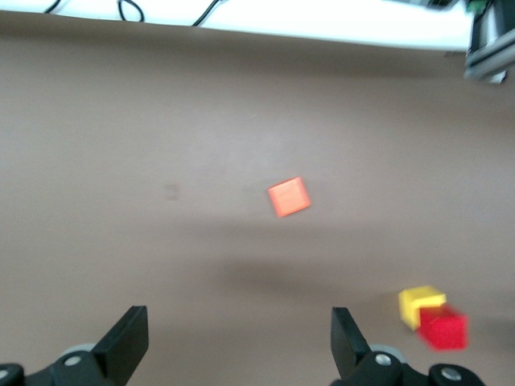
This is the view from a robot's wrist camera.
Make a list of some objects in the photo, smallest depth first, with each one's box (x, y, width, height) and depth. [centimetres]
- red cube: [418, 303, 50, 48]; 46.6 cm
- orange cube: [268, 177, 43, 40]; 51.2 cm
- yellow cube: [398, 285, 49, 46]; 52.2 cm

